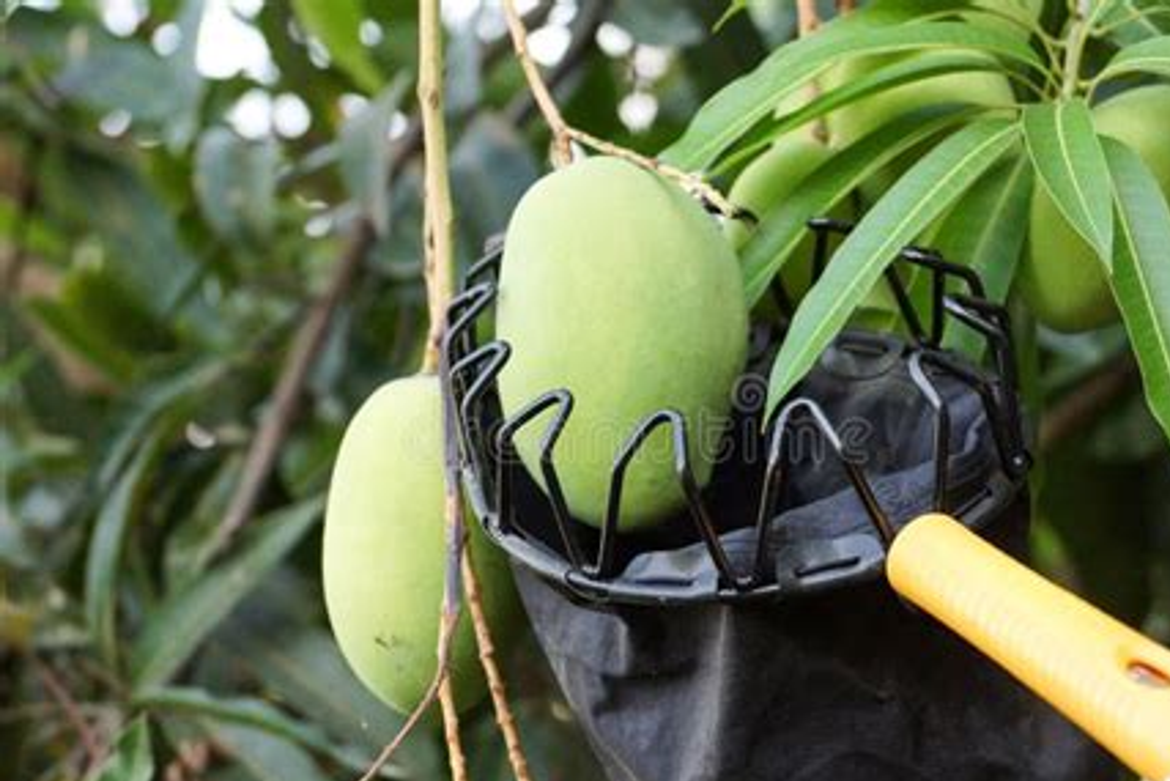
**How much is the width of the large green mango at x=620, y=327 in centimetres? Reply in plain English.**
To fit around the large green mango at x=620, y=327, the fingers should spread 7.2 cm.

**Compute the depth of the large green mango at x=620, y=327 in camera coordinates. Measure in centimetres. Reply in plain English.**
Looking through the camera, the large green mango at x=620, y=327 is about 92.3 cm away.

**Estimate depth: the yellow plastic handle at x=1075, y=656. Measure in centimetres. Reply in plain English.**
The range from the camera to the yellow plastic handle at x=1075, y=656 is 75.9 cm.

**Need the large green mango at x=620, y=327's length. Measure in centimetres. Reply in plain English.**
The maximum extent of the large green mango at x=620, y=327 is roughly 10.8 cm.

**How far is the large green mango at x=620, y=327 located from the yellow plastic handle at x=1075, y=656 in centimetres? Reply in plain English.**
The yellow plastic handle at x=1075, y=656 lies at a distance from the large green mango at x=620, y=327 of about 21.5 cm.

